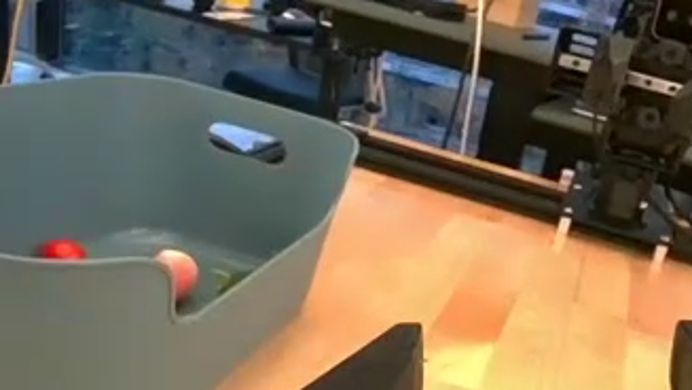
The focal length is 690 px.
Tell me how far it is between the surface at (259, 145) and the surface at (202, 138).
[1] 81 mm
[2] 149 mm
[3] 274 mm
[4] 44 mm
4
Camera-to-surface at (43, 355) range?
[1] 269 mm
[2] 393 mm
1
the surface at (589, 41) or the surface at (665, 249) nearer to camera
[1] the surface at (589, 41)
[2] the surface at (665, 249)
1
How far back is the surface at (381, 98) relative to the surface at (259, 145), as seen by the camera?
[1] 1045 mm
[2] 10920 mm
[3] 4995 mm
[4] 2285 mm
4
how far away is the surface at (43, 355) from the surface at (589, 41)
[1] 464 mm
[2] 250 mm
1
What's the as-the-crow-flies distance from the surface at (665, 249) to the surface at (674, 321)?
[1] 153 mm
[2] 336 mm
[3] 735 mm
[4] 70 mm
1
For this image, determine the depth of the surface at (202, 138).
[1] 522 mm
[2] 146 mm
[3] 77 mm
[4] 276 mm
1
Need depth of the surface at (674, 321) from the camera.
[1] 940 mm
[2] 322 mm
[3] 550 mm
3
